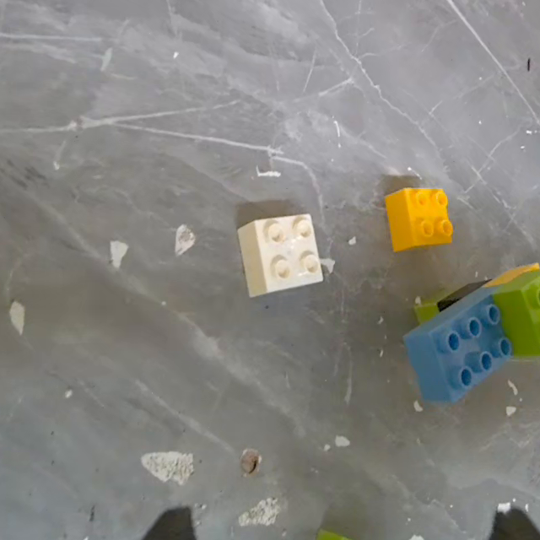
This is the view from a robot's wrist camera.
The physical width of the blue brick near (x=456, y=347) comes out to 3.5 cm.
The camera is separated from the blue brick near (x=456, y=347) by 25.6 cm.
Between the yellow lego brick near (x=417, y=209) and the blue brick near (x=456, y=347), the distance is 8.8 cm.
